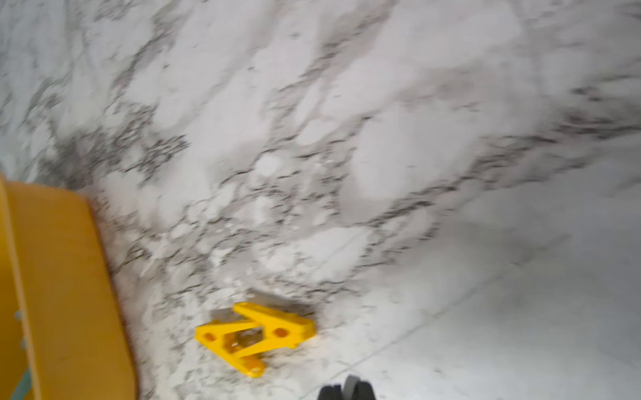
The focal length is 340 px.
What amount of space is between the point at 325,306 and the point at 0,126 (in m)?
0.586

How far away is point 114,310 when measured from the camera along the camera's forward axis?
11.36 inches

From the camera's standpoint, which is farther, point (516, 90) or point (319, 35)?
point (319, 35)

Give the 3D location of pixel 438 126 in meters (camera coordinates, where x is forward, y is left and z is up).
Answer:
(0.152, -0.055, 0.031)

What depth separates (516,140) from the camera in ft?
0.435

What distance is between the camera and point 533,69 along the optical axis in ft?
0.431

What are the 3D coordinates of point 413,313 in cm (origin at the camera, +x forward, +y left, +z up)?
(15.1, -4.3, -4.9)

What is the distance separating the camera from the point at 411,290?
152 millimetres

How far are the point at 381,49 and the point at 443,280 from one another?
11.1 centimetres

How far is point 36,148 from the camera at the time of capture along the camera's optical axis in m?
0.431

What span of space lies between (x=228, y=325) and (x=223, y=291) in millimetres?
28

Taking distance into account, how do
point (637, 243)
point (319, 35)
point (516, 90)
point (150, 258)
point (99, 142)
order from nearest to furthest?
point (637, 243) → point (516, 90) → point (319, 35) → point (150, 258) → point (99, 142)

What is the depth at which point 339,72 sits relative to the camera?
18.6 centimetres

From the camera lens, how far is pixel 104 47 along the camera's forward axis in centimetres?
34.7

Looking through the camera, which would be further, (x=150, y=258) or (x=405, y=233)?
(x=150, y=258)

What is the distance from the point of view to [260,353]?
20.3cm

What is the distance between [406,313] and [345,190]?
0.066 m

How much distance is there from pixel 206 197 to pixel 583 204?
8.54 inches

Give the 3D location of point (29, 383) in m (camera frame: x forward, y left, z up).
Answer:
(0.331, 0.272, -0.163)

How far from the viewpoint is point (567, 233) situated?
4.70 inches

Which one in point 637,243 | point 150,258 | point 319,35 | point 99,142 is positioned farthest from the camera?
point 99,142

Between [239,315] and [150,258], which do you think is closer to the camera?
[239,315]

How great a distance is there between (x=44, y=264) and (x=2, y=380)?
153mm
